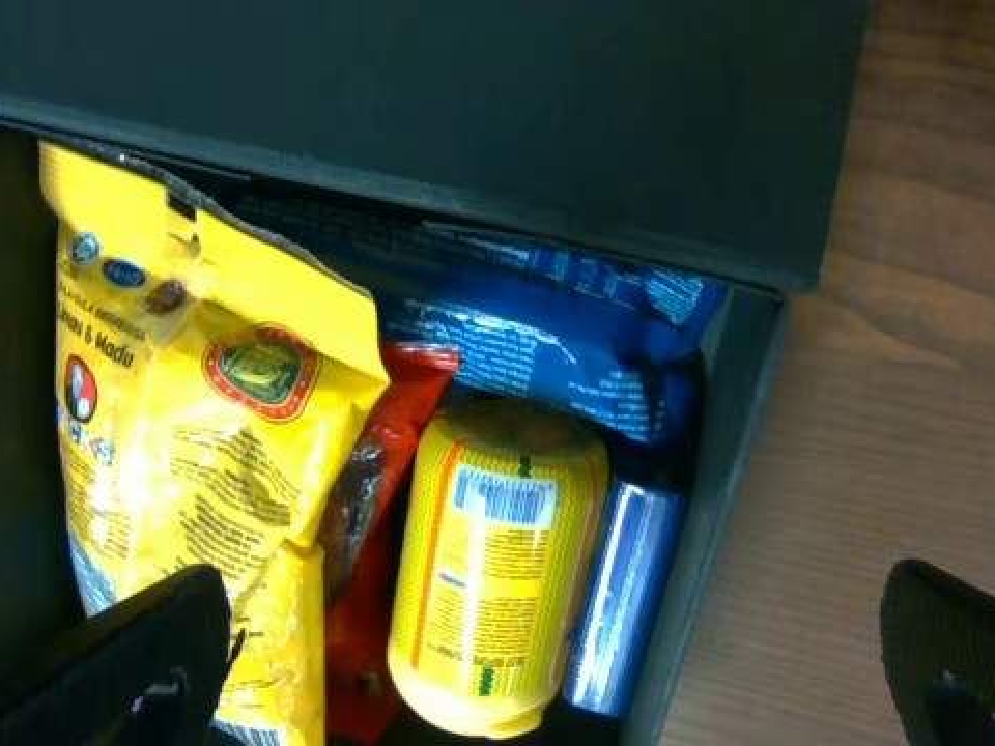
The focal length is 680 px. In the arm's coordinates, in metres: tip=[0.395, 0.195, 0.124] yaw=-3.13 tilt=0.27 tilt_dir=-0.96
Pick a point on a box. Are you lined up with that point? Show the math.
Box: at (622, 127)
Where the gripper would land: (601, 421)
Gap right in the image: about 0.006 m
Gap up in the image: about 0.074 m
Image right, in the arm's axes = (cos(yaw), sin(yaw)) = (cos(-3.13), sin(-3.13)) = (-1.000, -0.012)
Image up, in the arm's axes = (-sin(yaw), cos(yaw)) = (0.012, -1.000)
Move = gap right * image right + gap up * image up = 0.006 * (-1.000, -0.012) + 0.074 * (0.012, -1.000) = (-0.005, -0.074) m
Target = tip + move = (0.395, 0.195) + (-0.005, -0.074) = (0.390, 0.121) m
Length of the move = sqrt((-0.005)^2 + (-0.074)^2) = 0.074 m
Lined up (within 0.02 m)? 0.074 >= 0.02, so no
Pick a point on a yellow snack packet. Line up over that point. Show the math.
Yellow snack packet: at (222, 380)
Where the gripper would land: (601, 421)
Gap right in the image: about -0.088 m
Gap up in the image: about 0.018 m
Image right, in the arm's axes = (cos(yaw), sin(yaw)) = (cos(-3.13), sin(-3.13)) = (-1.000, -0.012)
Image up, in the arm's axes = (-sin(yaw), cos(yaw)) = (0.012, -1.000)
Move = gap right * image right + gap up * image up = -0.088 * (-1.000, -0.012) + 0.018 * (0.012, -1.000) = (0.088, -0.017) m
Target = tip + move = (0.395, 0.195) + (0.088, -0.017) = (0.483, 0.178) m
Length of the move = sqrt(0.088^2 + (-0.017)^2) = 0.090 m
Already lined up (within 0.02 m)? 0.090 >= 0.02, so no
